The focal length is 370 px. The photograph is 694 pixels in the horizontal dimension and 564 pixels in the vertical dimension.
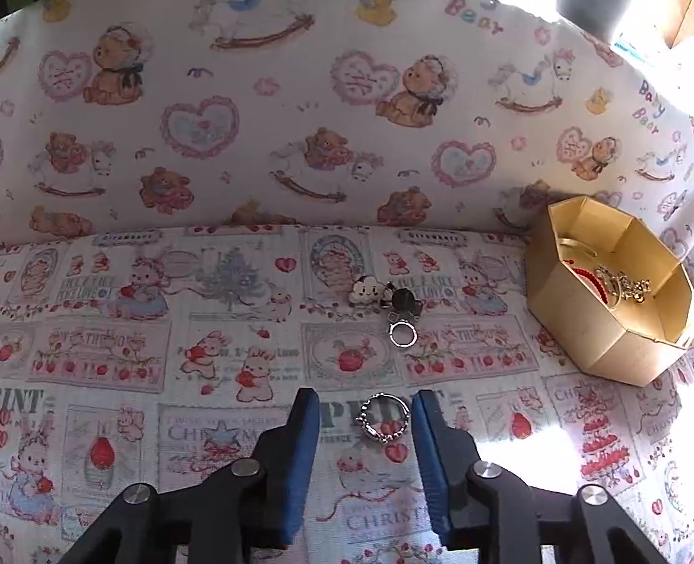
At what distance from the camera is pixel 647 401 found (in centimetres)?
15.2

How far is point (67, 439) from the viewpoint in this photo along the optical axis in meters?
0.102

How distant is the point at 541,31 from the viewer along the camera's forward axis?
11.8 centimetres

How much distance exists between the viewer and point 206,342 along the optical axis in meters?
0.145

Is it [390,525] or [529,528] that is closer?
[529,528]

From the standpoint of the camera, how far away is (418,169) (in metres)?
0.179

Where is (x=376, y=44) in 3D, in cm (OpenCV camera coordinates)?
(1.1, -9.6, 12.4)

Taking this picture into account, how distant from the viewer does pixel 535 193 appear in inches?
7.90

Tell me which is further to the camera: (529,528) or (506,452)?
(506,452)

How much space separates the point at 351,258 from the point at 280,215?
46mm

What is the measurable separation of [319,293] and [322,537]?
10.7cm

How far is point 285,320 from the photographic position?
160 mm

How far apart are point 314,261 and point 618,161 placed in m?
0.205

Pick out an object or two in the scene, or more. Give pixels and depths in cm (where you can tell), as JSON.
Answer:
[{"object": "smaller silver ring", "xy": [401, 333]}, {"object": "gold octagonal box", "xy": [610, 325], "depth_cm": 14.0}]

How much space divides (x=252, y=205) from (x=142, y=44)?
4.02 inches

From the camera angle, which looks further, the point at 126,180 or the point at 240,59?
the point at 126,180

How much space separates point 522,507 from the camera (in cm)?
5.8

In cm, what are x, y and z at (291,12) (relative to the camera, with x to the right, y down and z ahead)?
(-2.2, -10.2, 10.9)
